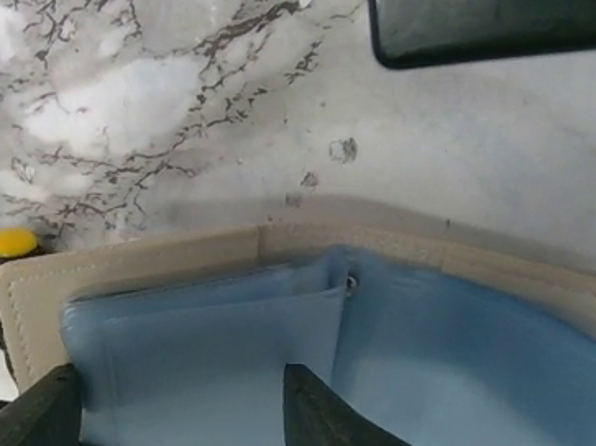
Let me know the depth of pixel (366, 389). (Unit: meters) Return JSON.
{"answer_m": 0.17}
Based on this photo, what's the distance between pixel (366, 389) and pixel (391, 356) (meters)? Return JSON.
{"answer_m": 0.01}
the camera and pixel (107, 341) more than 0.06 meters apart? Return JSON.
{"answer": true}
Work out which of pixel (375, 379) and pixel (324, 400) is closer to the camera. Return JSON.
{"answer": "pixel (324, 400)"}
